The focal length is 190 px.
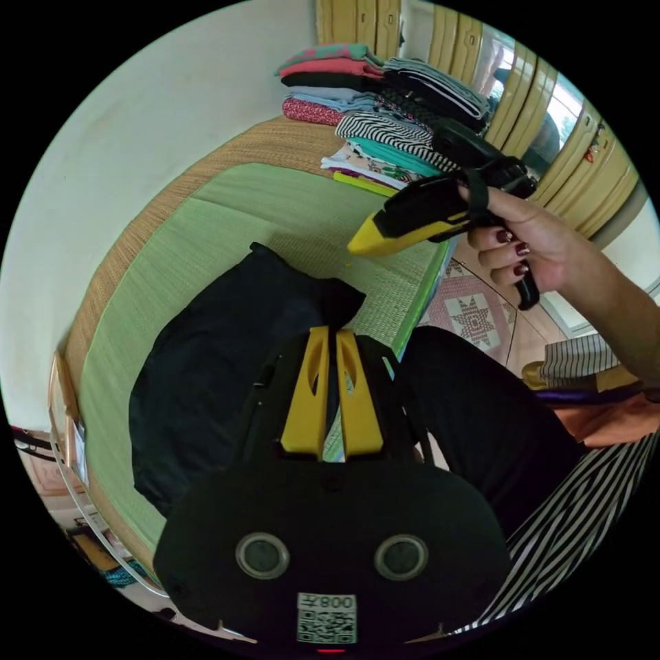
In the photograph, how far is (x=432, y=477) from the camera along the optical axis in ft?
0.148

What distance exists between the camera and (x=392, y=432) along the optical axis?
0.065 meters

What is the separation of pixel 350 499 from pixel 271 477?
24mm

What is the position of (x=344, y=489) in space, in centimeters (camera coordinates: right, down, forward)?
(0.3, 4.4, 4.5)

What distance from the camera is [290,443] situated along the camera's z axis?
0.203 ft

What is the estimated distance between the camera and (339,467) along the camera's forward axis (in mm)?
51

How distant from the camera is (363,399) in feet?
0.261

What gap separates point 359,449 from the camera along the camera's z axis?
0.203ft

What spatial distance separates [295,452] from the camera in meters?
0.060

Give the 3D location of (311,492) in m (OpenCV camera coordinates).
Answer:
(-0.007, 0.044, 0.044)

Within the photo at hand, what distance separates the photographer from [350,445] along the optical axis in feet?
0.206

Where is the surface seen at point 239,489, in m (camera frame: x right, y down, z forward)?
(-0.028, 0.045, 0.042)

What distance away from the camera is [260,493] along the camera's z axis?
4.2cm

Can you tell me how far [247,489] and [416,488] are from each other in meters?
0.050
